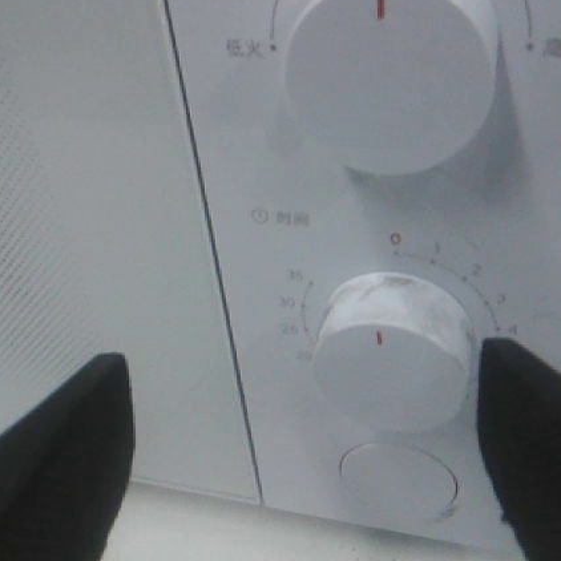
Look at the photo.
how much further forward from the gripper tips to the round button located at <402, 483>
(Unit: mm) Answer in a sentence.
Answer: The forward offset of the round button located at <402, 483> from the gripper's fingertips along the gripper's axis is 61 mm.
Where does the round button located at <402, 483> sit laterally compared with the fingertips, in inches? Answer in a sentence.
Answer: The lateral offset of the round button located at <402, 483> from the gripper fingertips is 1.1 in to the right.
